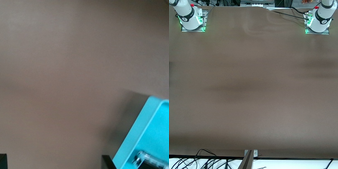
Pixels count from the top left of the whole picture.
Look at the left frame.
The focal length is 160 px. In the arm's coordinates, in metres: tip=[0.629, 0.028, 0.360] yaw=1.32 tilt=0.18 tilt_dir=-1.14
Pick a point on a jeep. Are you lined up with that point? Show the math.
Jeep: pixel (152, 165)
Spot straight below the gripper: (76, 96)
Error right in the image ~ 0.222 m
Error up in the image ~ -0.198 m
Image right, in the arm's axes = (cos(yaw), sin(yaw)) = (cos(1.32), sin(1.32)) = (0.248, 0.969)
Image up, in the arm's axes = (-sin(yaw), cos(yaw)) = (-0.969, 0.248)
Move = error right * image right + error up * image up = 0.222 * (0.248, 0.969) + (-0.198) * (-0.969, 0.248) = (0.247, 0.166) m
Goal = tip + move = (0.629, 0.028) + (0.247, 0.166) = (0.876, 0.194) m
Distance to move = sqrt(0.247**2 + 0.166**2) = 0.298 m
Lined up (within 0.02 m)? 0.298 >= 0.02, so no
